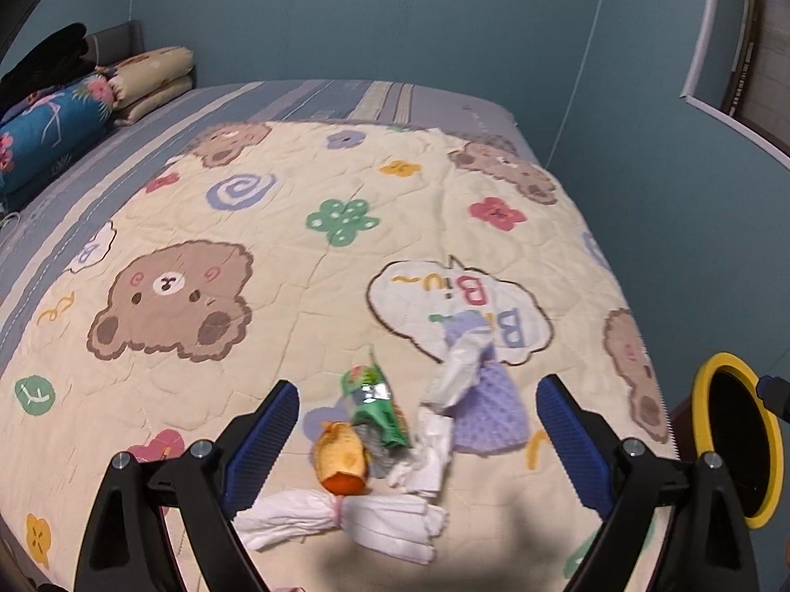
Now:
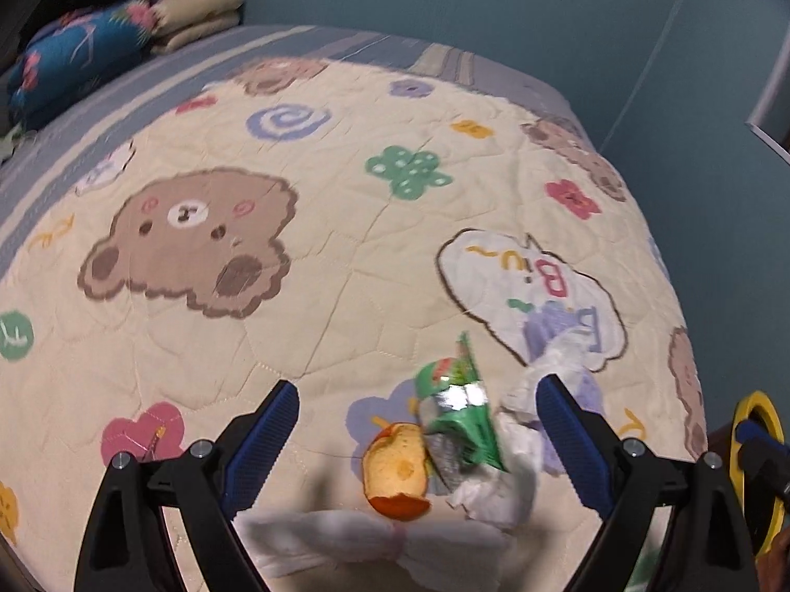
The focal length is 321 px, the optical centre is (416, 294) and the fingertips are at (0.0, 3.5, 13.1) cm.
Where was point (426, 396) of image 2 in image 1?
[347, 396]
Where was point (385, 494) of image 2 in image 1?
[330, 475]
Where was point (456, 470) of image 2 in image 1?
[386, 455]
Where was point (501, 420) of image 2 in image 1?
[420, 412]
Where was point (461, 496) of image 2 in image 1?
[396, 477]
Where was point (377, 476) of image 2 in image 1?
[328, 466]
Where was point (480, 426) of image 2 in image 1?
[388, 413]
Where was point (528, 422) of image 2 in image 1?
[441, 411]
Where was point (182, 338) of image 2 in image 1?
[176, 380]
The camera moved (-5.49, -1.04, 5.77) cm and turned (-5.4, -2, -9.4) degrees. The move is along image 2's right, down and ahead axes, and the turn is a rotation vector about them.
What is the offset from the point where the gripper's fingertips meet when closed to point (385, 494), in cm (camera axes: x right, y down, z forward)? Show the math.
In image 1: (330, 475)
Lens distortion: noticeable, but triangulation still works here
Without the rotation = (330, 475) rotated by (5.4, 2, 9.4) degrees = (321, 421)
Disparity in y = 421 − 494 = -73 px
Pixels from centre = 421 − 294 = 127 px
Depth = (focal length × move down − pixels from centre × move ahead) ÷ disparity = (321 × (-1.04) − 127 × 5.77) ÷ (-73) = (-333.84 − 732.79) ÷ (-73) = -1066.63 ÷ (-73) = 14.6 cm
Right of the camera ≈ -1.7 cm
Down from the camera ≈ 10.6 cm
From the fingertips = (right, down, depth) − fingertips = (-1.7, 10.6, 14.6) − (0.0, 3.5, 13.1) = (-1.7, 7.1, 1.5) cm
Is that point where the fingertips would close? no
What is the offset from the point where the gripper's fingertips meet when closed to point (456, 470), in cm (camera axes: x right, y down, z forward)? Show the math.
In image 1: (386, 455)
Lens distortion: too large to triangulate
Depth ≈ 16.4 cm
Right of the camera ≈ 2.3 cm
Down from the camera ≈ 10.2 cm
From the fingertips = (right, down, depth) − fingertips = (2.3, 10.2, 16.4) − (0.0, 3.5, 13.1) = (2.3, 6.7, 3.3) cm
Is that point where the fingertips would close? no
